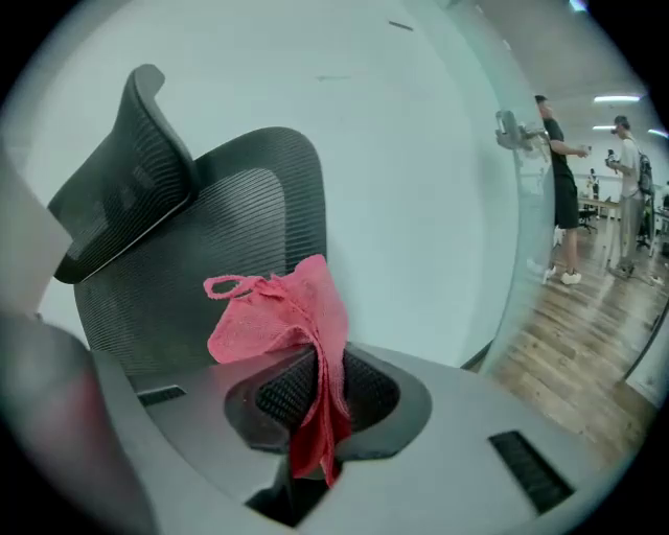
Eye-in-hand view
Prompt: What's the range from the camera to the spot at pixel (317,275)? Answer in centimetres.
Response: It's 10.4 cm away.

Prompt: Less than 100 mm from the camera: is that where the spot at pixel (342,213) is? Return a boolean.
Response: False

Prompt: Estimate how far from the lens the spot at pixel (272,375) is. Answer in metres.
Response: About 0.057 m.

